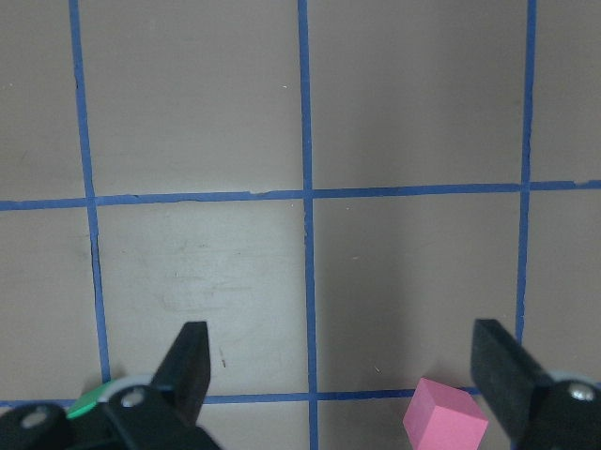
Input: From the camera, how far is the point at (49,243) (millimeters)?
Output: approx. 486 millimeters
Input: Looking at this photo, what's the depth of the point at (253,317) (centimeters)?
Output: approx. 50.0 centimeters
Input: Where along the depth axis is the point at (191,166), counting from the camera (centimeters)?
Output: approx. 47.7 centimeters
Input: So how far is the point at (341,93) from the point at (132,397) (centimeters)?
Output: approx. 41.7 centimeters
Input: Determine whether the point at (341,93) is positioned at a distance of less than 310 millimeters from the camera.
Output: no
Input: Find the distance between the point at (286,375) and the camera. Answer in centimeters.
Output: approx. 51.0 centimeters
